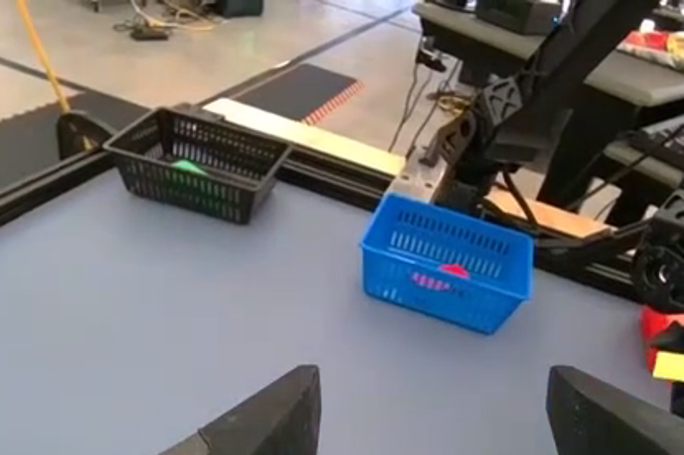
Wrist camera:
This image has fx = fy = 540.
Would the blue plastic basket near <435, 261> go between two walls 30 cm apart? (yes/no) Yes.
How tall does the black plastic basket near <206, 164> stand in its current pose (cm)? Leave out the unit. 5.2
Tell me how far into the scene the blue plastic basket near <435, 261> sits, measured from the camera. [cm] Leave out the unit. 55.7
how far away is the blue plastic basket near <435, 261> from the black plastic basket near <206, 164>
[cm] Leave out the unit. 28.2
